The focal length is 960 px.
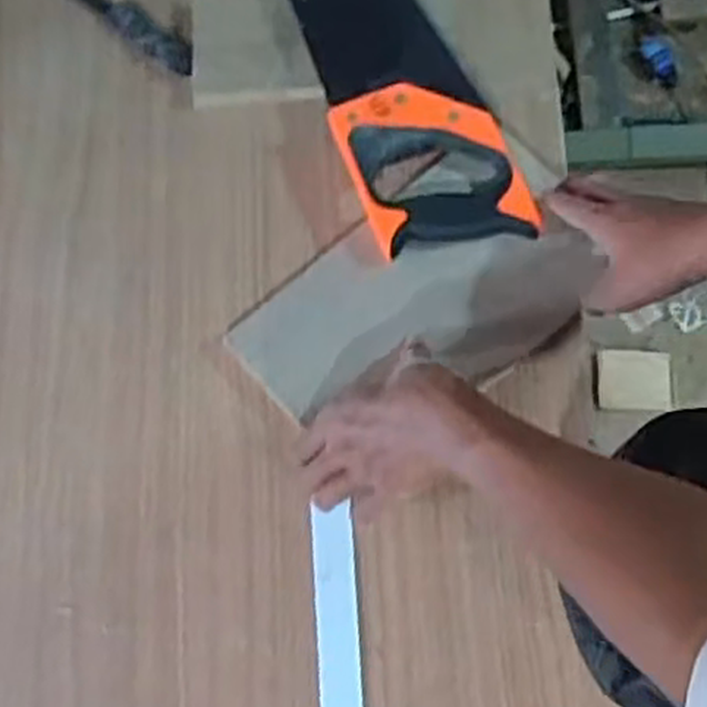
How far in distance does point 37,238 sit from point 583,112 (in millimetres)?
1031

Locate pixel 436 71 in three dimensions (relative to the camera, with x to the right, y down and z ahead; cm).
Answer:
(6.5, -21.1, 74.4)

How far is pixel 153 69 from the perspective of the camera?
0.794 metres

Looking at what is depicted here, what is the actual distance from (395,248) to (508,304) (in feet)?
0.298

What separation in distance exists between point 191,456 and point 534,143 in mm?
343

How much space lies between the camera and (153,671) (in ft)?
2.120

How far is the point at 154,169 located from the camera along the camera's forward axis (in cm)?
77.7

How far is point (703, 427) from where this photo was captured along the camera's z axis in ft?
1.748

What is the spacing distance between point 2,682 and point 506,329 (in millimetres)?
411

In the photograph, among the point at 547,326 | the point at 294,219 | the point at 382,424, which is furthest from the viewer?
the point at 294,219

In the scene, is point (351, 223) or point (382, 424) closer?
point (382, 424)

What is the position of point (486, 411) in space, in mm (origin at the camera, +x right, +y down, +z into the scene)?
(72, 31, 507)

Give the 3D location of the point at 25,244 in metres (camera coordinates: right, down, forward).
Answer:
(-0.247, -0.081, 0.777)

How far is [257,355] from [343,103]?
19.4 centimetres

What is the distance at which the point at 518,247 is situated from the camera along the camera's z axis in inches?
27.12

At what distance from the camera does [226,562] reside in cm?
65.8

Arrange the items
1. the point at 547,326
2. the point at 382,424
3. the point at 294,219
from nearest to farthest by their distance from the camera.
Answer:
the point at 382,424
the point at 547,326
the point at 294,219

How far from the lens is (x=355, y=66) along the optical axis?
0.752 meters

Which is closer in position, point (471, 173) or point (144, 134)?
point (471, 173)

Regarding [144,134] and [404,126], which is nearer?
[404,126]

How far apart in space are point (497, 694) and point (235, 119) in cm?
47.2

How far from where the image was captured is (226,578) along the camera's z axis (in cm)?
65.2

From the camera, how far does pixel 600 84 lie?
5.151 ft
